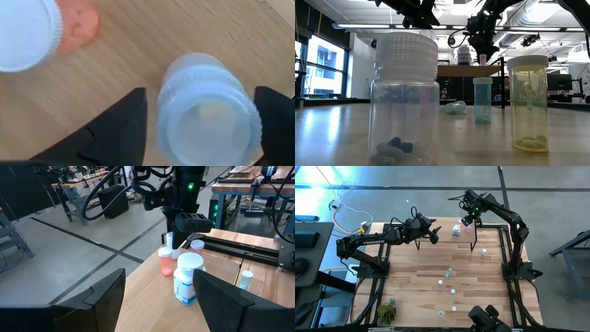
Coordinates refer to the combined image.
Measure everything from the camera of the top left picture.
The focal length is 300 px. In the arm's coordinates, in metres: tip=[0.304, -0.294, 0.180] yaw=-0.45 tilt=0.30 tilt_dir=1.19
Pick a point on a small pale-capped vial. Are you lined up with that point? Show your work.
Small pale-capped vial: pixel (209, 115)
Spot straight below the gripper: (206, 99)
Offset right in the picture ≈ -0.001 m
Offset up in the picture ≈ 0.000 m
Picture right, in the arm's axes = (cos(yaw), sin(yaw)) = (cos(-0.45), sin(-0.45)) = (0.900, -0.435)
Picture up, in the arm's axes = (-sin(yaw), cos(yaw)) = (0.435, 0.900)
Move = offset right × picture right + offset up × picture up = -0.001 × (0.900, -0.435) + 0.000 × (0.435, 0.900) = (-0.001, 0.000) m
New position = tip + move = (0.304, -0.294) + (-0.001, 0.000) = (0.303, -0.294) m
Length of the move = √((-0.001)² + 0.000²) = 0.001 m
Lined up (within 0.02 m)? 0.001 < 0.02, so yes
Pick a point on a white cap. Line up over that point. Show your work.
White cap: pixel (15, 25)
Spot straight below the gripper: (206, 99)
Offset right in the picture ≈ -0.055 m
Offset up in the picture ≈ 0.027 m
Picture right, in the arm's axes = (cos(yaw), sin(yaw)) = (cos(-0.45), sin(-0.45)) = (0.900, -0.435)
Picture up, in the arm's axes = (-sin(yaw), cos(yaw)) = (0.435, 0.900)
Move = offset right × picture right + offset up × picture up = -0.055 × (0.900, -0.435) + 0.027 × (0.435, 0.900) = (-0.038, 0.048) m
New position = tip + move = (0.304, -0.294) + (-0.038, 0.048) = (0.266, -0.246) m
Length of the move = √((-0.038)² + 0.048²) = 0.061 m
Lined up already (within 0.02 m)? 0.061 ≥ 0.02, so no
